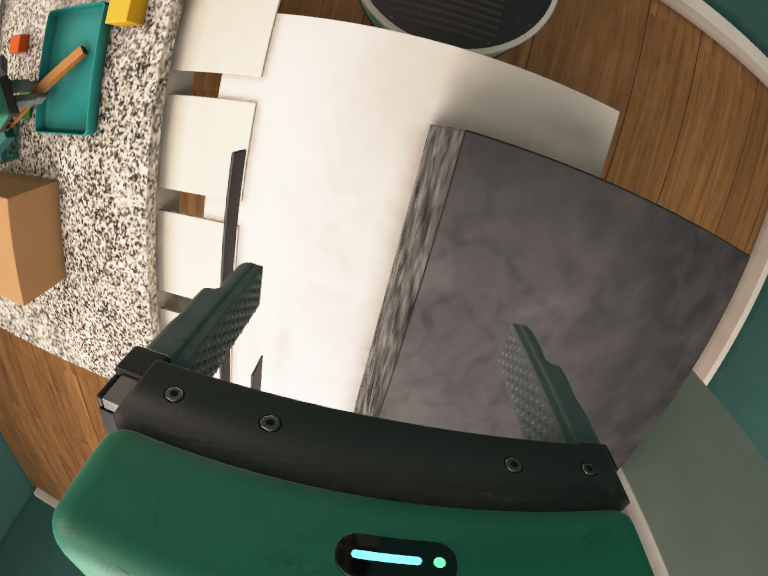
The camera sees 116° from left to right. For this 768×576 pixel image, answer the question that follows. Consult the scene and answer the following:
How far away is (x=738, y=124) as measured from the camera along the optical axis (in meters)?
1.030

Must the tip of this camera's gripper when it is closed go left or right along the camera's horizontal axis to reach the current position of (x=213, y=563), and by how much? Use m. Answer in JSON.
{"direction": "left", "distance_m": 0.024}

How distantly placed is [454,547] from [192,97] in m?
0.638

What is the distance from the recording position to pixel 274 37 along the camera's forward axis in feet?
1.515

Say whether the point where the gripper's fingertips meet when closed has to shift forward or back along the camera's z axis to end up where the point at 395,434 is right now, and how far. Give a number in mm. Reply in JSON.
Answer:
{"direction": "back", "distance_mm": 91}

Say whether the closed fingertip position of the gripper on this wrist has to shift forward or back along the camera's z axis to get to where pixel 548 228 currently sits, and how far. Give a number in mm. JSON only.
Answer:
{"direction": "forward", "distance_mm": 107}

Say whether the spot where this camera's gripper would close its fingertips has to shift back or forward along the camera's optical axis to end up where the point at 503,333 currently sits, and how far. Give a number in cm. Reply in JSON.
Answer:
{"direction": "forward", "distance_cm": 14.8}

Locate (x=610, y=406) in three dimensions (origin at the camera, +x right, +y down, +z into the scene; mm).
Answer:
(246, 129, 349)

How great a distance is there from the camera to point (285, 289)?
0.638 m

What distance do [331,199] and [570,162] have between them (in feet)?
1.247

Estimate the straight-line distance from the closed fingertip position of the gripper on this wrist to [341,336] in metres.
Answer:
0.521

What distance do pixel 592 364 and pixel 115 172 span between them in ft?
2.328

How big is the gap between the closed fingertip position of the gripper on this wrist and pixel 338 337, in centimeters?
52.3

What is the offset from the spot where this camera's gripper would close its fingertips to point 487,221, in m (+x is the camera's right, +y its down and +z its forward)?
(0.076, -0.061, 0.107)

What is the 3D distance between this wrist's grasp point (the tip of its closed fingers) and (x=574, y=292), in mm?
206

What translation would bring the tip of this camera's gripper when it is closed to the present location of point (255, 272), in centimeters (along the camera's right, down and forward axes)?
(-5.3, -1.8, -1.6)

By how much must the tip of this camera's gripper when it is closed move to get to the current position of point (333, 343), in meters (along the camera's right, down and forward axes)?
(-0.092, 0.089, 0.517)

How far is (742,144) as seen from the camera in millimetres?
1064

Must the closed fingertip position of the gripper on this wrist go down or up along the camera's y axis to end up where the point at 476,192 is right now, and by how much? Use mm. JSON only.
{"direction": "up", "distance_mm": 80}

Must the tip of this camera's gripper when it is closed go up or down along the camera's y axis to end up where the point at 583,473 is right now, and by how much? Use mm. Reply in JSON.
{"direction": "down", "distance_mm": 31}
